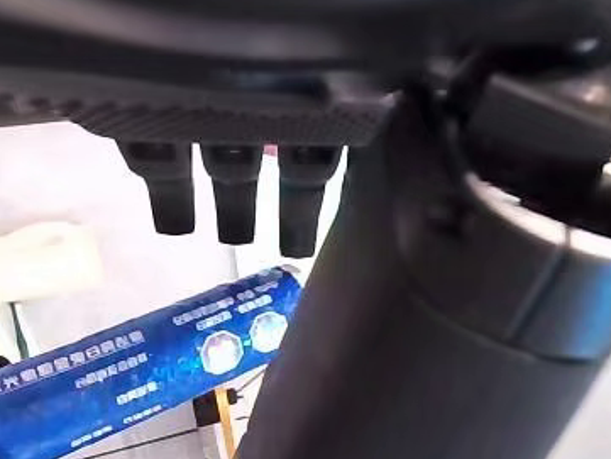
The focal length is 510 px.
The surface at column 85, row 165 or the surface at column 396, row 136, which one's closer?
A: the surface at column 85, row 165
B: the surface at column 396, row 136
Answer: B
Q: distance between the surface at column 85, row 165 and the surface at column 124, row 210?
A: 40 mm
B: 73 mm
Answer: B
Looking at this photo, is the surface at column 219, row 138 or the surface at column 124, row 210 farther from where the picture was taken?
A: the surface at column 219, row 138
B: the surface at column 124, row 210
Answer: B
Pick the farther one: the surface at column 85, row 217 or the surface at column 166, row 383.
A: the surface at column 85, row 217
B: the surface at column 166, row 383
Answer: A
